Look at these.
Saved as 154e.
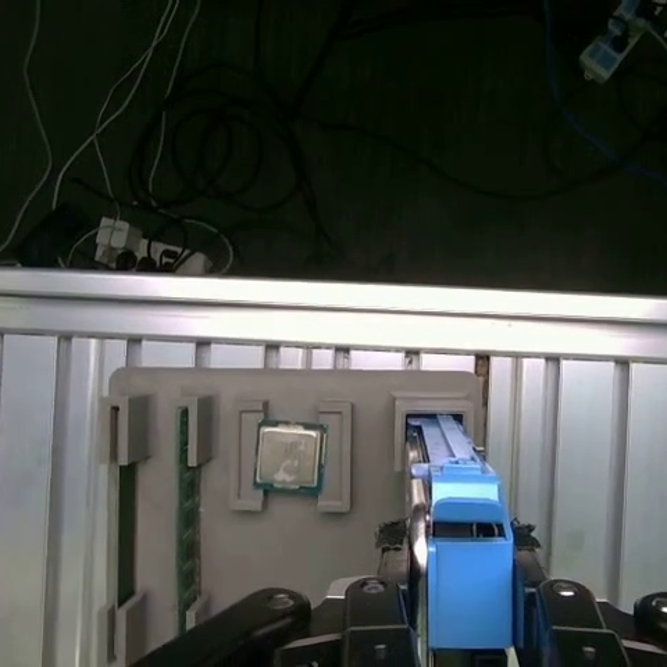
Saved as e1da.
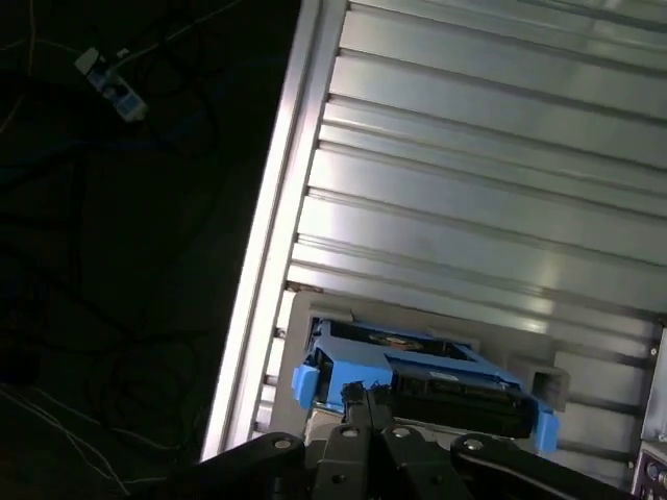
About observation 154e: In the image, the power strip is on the left.
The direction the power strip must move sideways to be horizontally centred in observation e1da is right.
